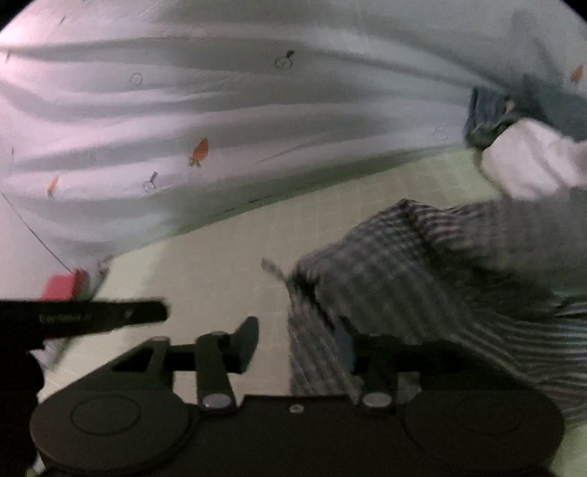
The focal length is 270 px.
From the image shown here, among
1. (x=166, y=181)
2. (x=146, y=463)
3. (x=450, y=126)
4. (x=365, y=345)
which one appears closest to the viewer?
(x=146, y=463)

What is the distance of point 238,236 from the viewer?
50.3cm

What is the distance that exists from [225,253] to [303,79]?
34.6 cm

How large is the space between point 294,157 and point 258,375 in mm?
388

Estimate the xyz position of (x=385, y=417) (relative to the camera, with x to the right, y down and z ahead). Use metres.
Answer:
(0.020, 0.035, 0.048)

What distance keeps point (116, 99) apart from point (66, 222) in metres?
0.49

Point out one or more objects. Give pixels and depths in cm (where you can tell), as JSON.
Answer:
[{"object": "hanging sheet", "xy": [256, 109], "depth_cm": 45.0}, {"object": "plaid shirt", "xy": [396, 257]}]

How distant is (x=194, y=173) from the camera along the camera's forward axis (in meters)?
0.54

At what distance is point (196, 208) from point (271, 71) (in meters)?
0.34

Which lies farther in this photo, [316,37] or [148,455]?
[316,37]

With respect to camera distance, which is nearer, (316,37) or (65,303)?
(65,303)

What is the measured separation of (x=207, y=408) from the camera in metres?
0.05

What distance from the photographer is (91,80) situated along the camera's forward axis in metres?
0.38

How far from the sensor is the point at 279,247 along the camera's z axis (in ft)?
1.42

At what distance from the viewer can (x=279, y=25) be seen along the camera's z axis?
1.126 ft

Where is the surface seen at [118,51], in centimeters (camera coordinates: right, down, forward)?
(-35.1, -40.3, 34.2)

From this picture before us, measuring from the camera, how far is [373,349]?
86 mm

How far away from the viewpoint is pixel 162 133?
0.48 meters
